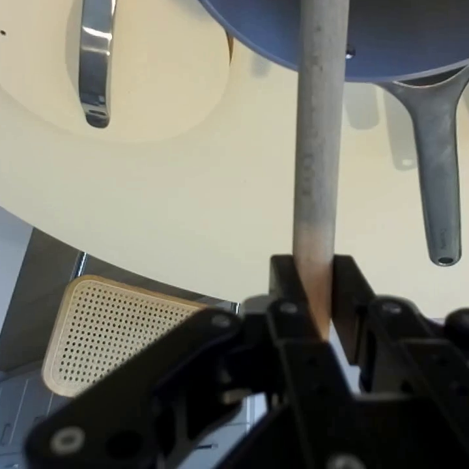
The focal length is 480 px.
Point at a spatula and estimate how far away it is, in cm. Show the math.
Pixel: (321, 143)
Edge pixels: (295, 167), (338, 170)
Apparent size = √((338 − 295)² + (170 − 167)²) = 43 px
Actual size ≈ 1.3 cm
Depth = focal length × actual size ÷ apparent size = 480 × 1.3 ÷ 43 = 14.5 cm
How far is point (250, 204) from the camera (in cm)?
55.7
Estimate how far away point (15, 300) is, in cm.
278.4
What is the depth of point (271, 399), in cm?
11.4
